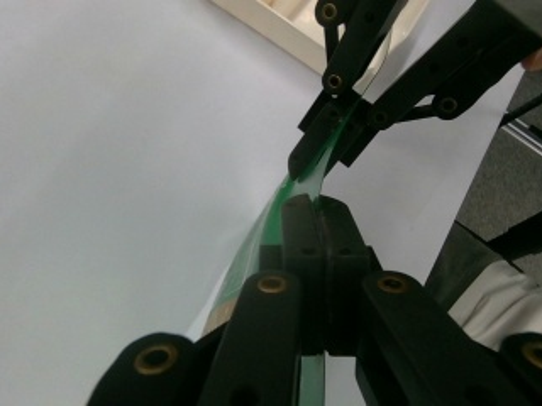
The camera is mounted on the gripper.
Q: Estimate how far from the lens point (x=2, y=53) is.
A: 0.324 m
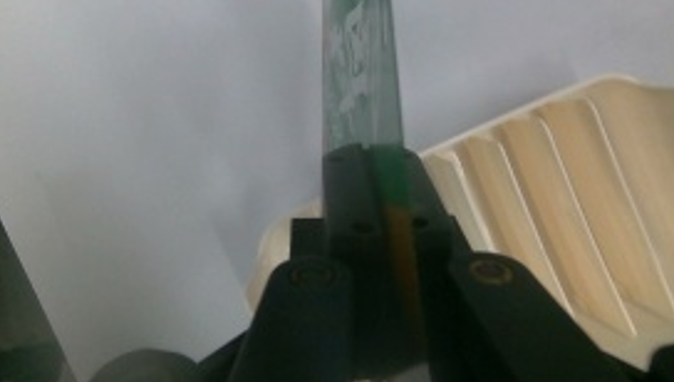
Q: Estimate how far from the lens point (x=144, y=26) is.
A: 0.326 m
